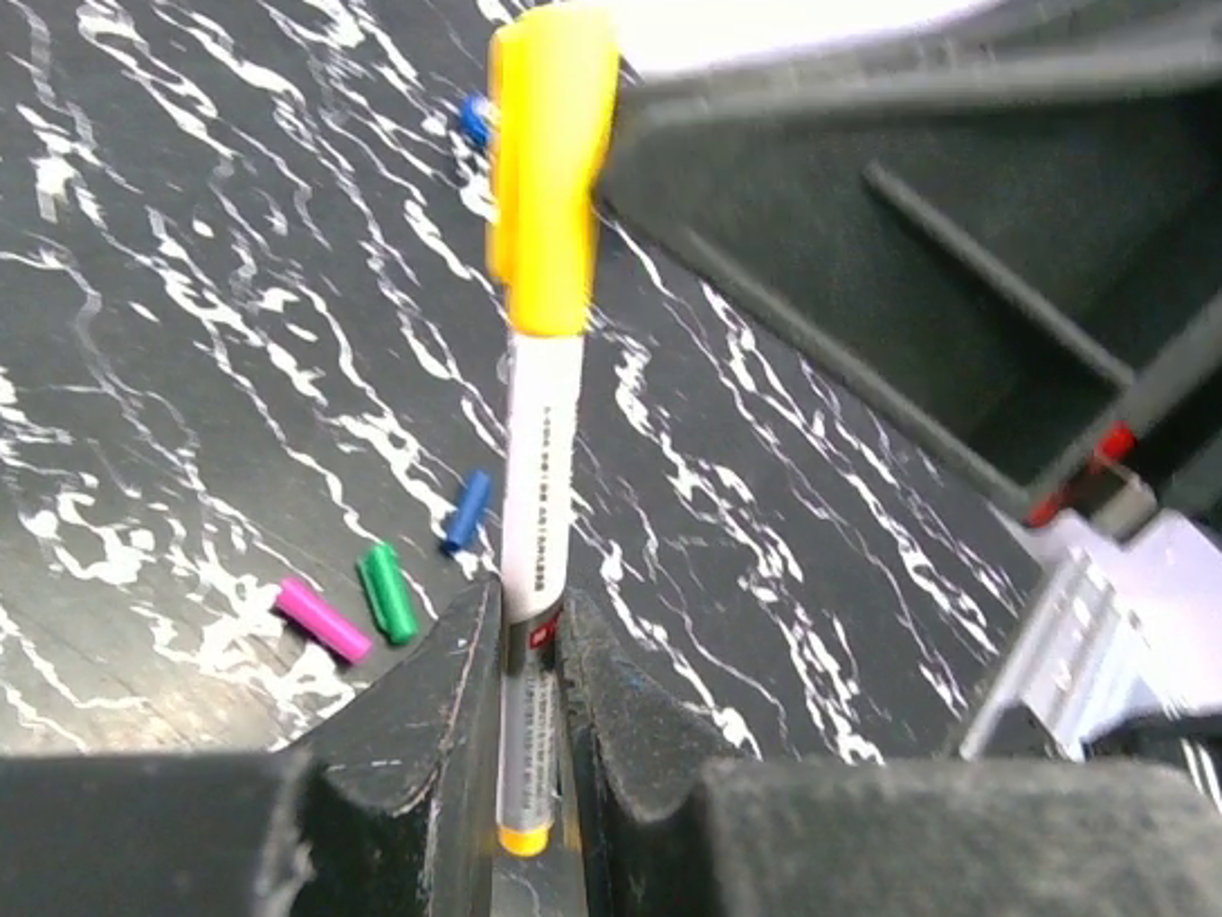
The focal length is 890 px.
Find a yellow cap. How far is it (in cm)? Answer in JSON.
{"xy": [551, 59], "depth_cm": 10.8}
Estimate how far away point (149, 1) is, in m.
0.461
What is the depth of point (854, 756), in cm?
46.5
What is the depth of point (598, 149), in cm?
11.2
